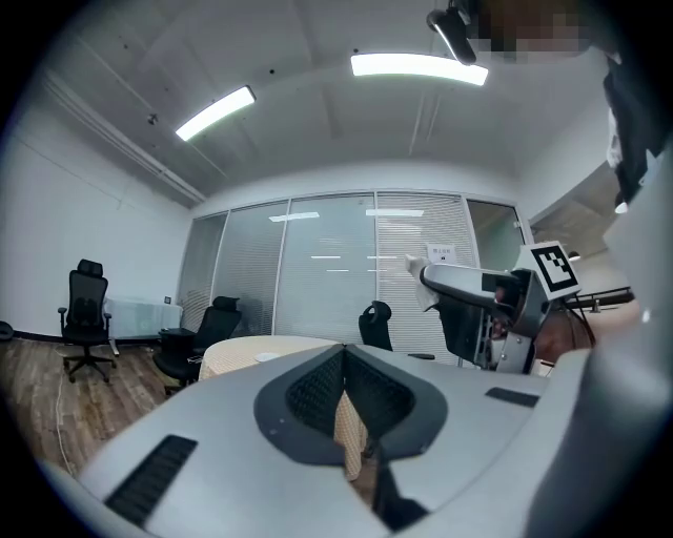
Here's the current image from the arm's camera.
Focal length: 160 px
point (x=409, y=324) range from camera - 1.4 metres
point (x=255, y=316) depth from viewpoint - 1.7 metres
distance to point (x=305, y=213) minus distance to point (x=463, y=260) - 0.4 metres
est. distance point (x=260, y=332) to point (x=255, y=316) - 0.2 metres
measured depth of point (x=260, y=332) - 1.6 metres
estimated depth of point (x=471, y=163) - 1.6 metres
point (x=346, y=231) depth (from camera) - 1.7 metres
